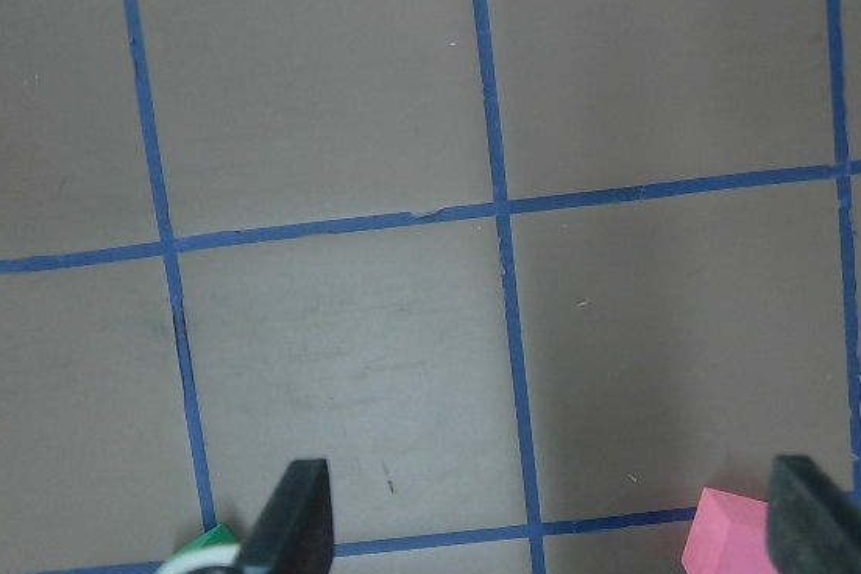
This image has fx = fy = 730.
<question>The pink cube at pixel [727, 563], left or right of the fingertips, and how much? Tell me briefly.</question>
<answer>It comes to 13.2 cm right.</answer>
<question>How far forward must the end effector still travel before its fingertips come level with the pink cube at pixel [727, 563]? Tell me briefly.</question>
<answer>28.1 cm from the fingertips.</answer>
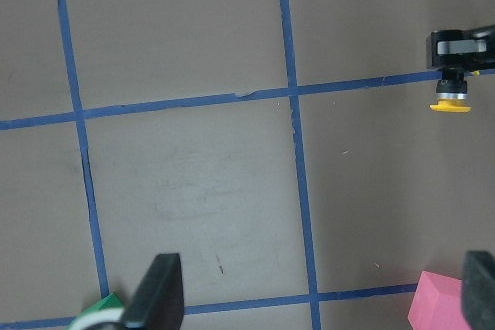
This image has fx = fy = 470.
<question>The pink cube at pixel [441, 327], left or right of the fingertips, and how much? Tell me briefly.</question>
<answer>It comes to 13.7 cm right.</answer>
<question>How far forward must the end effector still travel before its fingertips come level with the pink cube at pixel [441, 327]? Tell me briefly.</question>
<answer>28.0 cm from the fingertips.</answer>
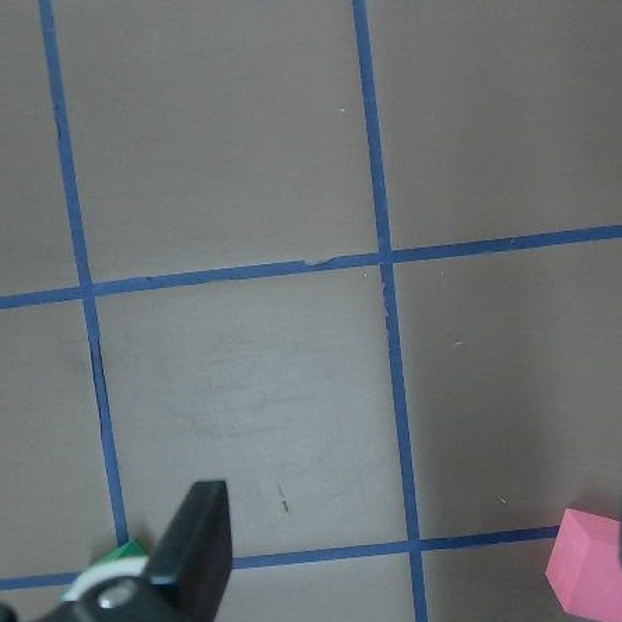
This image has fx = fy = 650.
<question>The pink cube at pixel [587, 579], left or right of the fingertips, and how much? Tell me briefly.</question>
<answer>It comes to 13.4 cm right.</answer>
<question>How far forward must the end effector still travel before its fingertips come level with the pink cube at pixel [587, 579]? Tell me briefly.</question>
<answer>28.0 cm from the fingertips.</answer>
